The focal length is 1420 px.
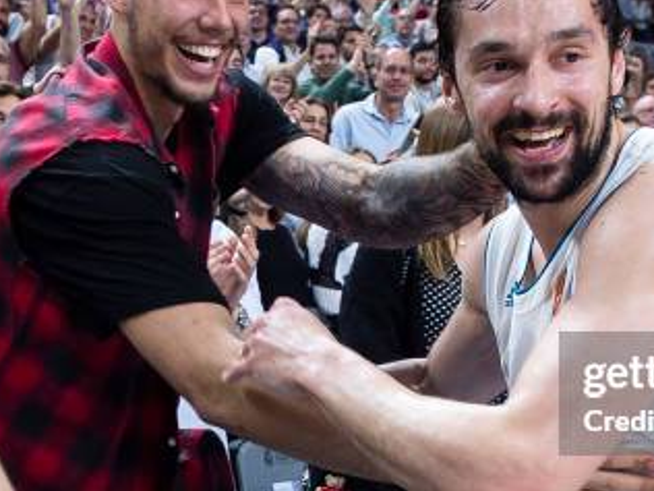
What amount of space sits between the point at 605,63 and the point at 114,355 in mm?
931

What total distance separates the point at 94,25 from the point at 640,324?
7.23m

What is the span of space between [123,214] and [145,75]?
39cm

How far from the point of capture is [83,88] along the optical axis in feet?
8.15

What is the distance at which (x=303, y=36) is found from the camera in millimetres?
12051

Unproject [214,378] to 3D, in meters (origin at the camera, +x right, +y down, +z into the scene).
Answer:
(-0.17, 0.20, 2.22)

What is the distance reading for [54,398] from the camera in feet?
7.83

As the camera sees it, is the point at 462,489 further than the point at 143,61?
No

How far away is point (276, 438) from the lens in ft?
7.54

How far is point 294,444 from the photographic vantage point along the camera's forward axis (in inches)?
90.8

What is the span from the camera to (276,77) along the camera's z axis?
8638mm

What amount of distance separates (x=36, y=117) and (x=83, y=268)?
298 mm

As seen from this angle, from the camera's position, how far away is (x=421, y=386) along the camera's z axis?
2.77 meters

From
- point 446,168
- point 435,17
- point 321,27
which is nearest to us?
point 435,17

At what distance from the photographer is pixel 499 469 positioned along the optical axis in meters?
1.92

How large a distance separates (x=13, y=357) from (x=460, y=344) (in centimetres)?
82

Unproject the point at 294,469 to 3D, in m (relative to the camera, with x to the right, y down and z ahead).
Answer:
(-0.12, 0.81, 5.19)

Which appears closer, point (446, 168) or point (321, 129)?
point (446, 168)

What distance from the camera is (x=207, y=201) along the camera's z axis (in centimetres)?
267

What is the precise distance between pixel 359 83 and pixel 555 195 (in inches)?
317

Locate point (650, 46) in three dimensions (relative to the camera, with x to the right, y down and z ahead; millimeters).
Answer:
(4508, -2773, 19584)

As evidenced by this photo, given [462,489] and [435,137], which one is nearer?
[462,489]

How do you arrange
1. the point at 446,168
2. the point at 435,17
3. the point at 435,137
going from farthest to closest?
1. the point at 435,137
2. the point at 446,168
3. the point at 435,17
